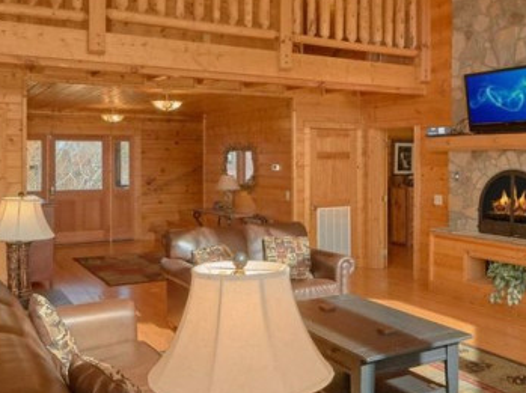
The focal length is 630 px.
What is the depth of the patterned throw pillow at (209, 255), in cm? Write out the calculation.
Edge pixels: (191, 257), (232, 252)
Real span ≈ 35.4 cm
Span in pixels = √((232 − 191)² + (257 − 252)²) = 41 px
Depth = focal length × real span / span in pixels = 630 × 35.4 / 41 = 544.0 cm
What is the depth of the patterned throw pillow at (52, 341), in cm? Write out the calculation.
Edge pixels: (31, 294), (71, 363)
Real span ≈ 35.3 cm
Span in pixels = √((71 − 31)² + (363 − 294)²) = 80 px
Depth = focal length × real span / span in pixels = 630 × 35.3 / 80 = 278.0 cm
